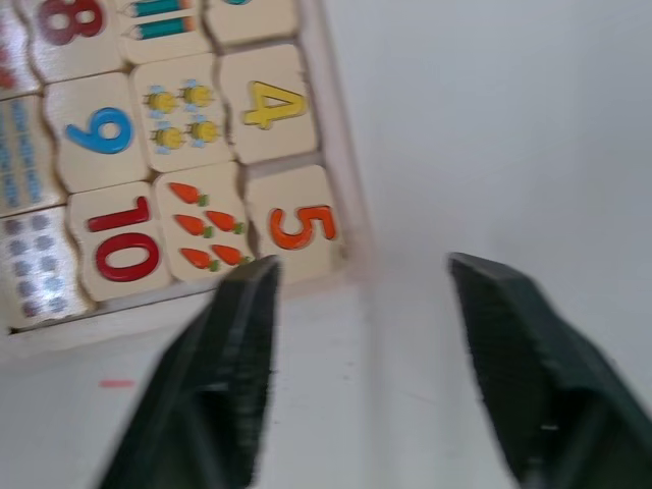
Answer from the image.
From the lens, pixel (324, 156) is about thirteen centimetres away.
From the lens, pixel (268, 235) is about thirteen centimetres away.
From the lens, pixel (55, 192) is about twelve centimetres away.
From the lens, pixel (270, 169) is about thirteen centimetres away.
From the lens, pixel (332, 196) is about thirteen centimetres away.
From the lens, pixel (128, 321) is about thirteen centimetres away.
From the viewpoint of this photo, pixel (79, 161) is twelve centimetres away.
